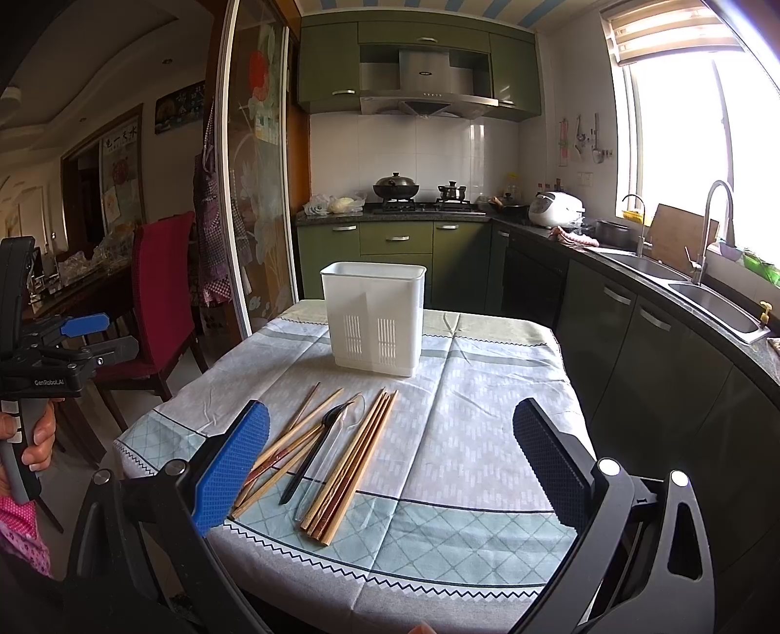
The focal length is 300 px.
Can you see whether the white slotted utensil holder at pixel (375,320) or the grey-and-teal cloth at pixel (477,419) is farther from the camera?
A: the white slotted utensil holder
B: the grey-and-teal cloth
A: the white slotted utensil holder
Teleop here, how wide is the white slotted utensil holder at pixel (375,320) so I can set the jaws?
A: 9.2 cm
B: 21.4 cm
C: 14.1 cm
C: 14.1 cm
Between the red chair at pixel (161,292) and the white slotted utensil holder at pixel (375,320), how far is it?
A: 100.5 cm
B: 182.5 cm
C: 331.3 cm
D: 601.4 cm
A: 100.5 cm
